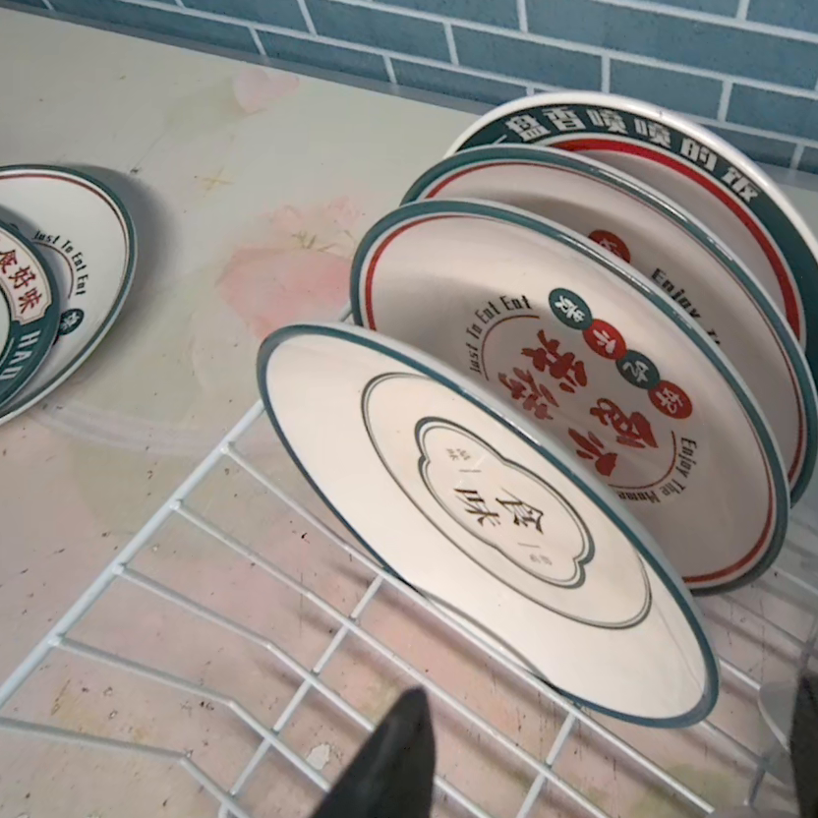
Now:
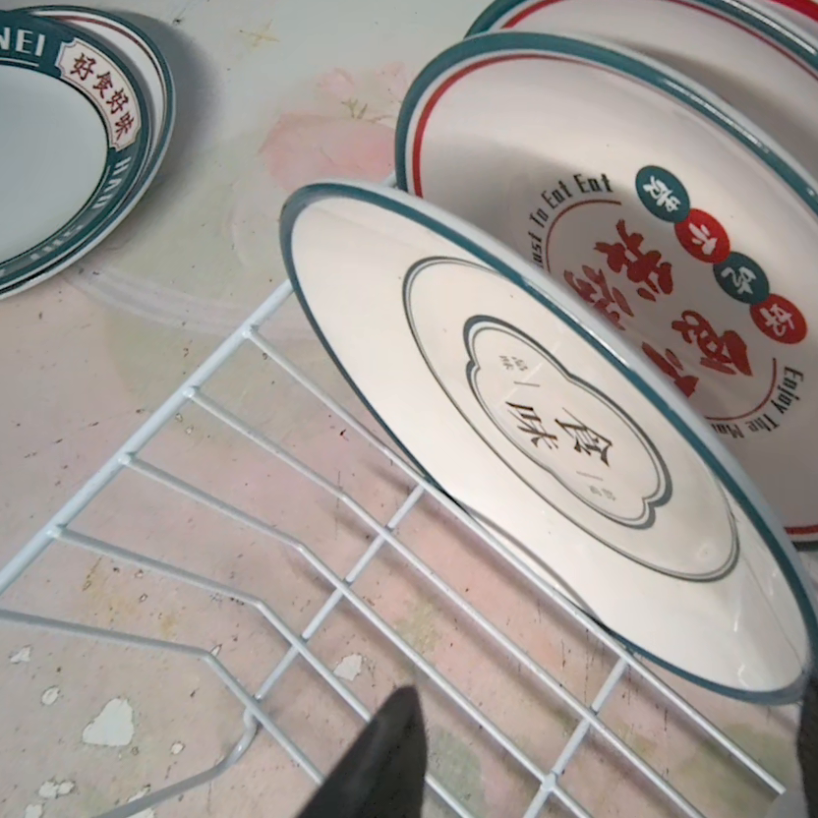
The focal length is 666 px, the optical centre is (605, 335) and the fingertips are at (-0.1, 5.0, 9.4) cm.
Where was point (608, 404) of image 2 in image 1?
[539, 482]
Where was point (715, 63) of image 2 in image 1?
[602, 210]
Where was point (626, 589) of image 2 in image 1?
[566, 645]
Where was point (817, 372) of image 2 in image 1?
[705, 440]
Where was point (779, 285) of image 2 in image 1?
[667, 374]
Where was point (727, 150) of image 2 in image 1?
[613, 281]
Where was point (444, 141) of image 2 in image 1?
[390, 280]
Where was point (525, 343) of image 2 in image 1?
[467, 437]
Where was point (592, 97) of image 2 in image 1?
[507, 244]
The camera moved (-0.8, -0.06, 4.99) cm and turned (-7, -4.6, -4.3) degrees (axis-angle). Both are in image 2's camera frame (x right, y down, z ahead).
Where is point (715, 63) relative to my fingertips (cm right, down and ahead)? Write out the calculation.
In image 1: (602, 210)
Lens distortion: small, but non-square pixels can throw off triangulation
Estimated depth ≈ 17.7 cm
Right of the camera ≈ 2.9 cm
Down from the camera ≈ -6.8 cm
Offset = (right, down, depth) - fingertips = (2.9, -6.8, 17.7) - (-0.1, 5.0, 9.4) = (3.0, -11.8, 8.3) cm
Is that point where the fingertips would close? no
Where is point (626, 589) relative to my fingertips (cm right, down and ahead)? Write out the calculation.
In image 1: (566, 645)
Lens distortion: small, but non-square pixels can throw off triangulation
Estimated depth ≈ 25.0 cm
Right of the camera ≈ 0.8 cm
Down from the camera ≈ 8.9 cm
Offset = (right, down, depth) - fingertips = (0.8, 8.9, 25.0) - (-0.1, 5.0, 9.4) = (0.9, 3.9, 15.6) cm
Is that point where the fingertips would close? no
